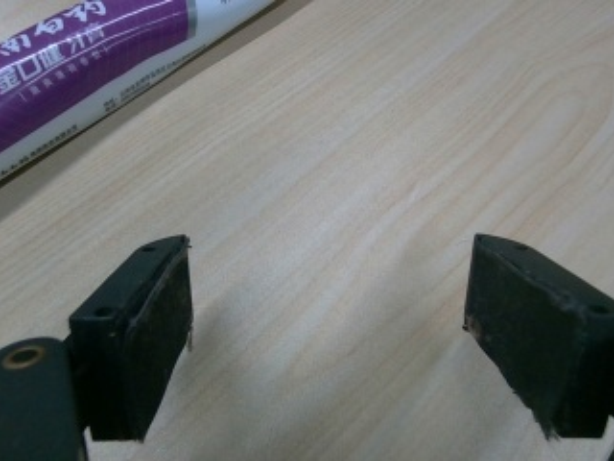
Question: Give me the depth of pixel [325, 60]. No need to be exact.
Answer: The camera is 7 inches from pixel [325, 60].

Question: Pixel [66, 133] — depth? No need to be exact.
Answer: I'd estimate 5 inches.

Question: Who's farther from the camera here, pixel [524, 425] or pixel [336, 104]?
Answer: I think pixel [336, 104].

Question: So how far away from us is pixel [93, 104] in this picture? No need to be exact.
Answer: The depth is 5 inches.

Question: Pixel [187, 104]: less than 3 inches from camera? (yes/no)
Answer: No

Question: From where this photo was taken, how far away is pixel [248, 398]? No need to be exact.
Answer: 4 inches, roughly.

